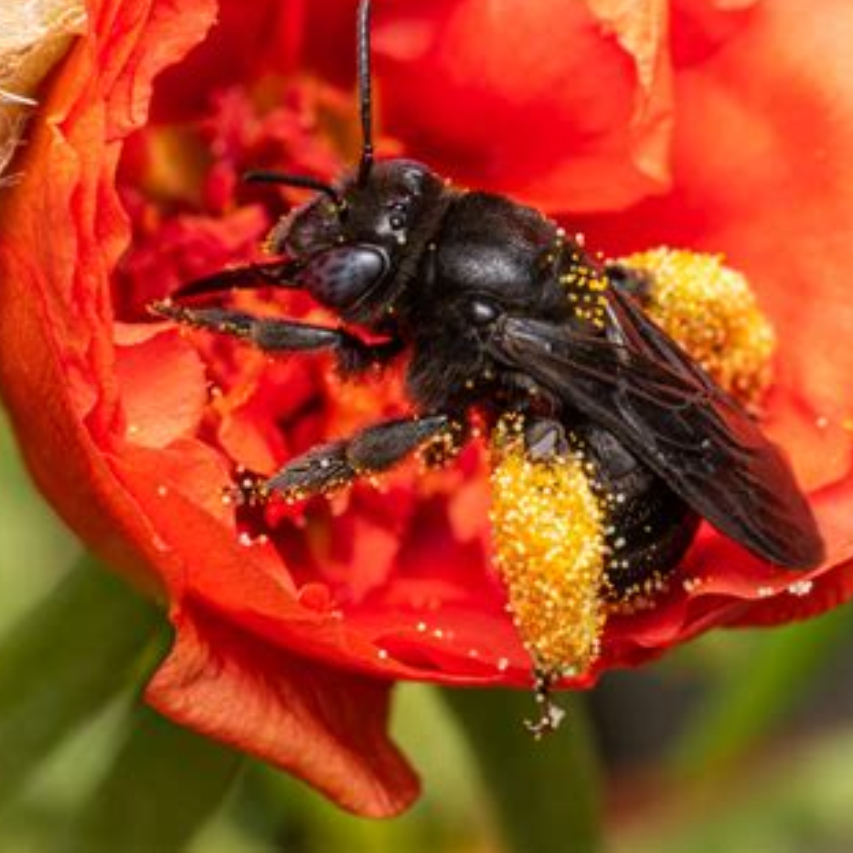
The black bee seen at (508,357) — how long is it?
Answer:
0.013 metres
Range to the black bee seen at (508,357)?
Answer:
0.073 metres
